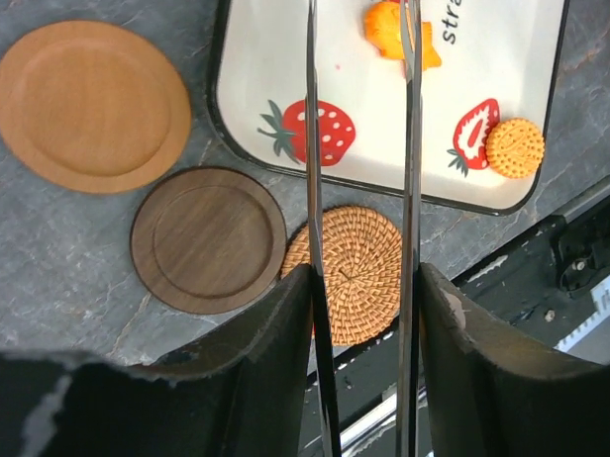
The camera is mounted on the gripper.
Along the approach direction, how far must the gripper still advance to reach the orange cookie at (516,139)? 18.4 cm
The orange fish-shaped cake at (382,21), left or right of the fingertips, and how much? 1.2 cm right
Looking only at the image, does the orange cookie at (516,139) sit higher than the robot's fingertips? yes
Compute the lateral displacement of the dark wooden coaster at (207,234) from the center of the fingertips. 9.4 cm left
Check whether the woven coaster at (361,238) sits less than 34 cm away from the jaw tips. yes
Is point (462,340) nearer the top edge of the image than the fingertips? no
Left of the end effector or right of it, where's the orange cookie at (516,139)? right
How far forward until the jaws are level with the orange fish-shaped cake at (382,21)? 19.9 cm
